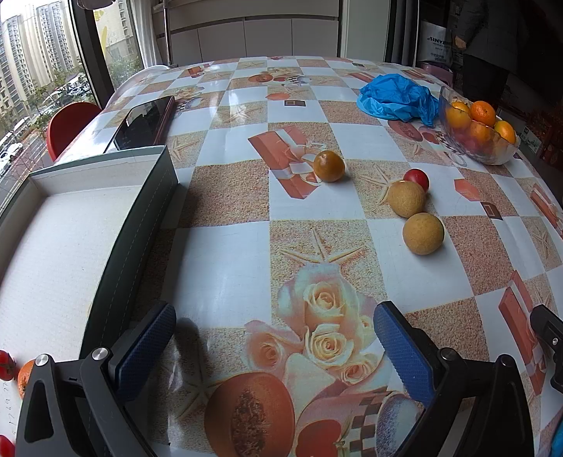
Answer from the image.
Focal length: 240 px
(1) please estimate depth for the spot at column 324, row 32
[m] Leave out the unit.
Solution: 1.095
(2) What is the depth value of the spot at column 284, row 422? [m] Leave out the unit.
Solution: 0.081
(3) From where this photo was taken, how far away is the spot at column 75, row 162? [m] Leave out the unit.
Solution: 0.154
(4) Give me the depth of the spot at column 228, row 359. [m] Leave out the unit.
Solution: 0.100
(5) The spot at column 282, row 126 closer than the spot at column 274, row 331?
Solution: no
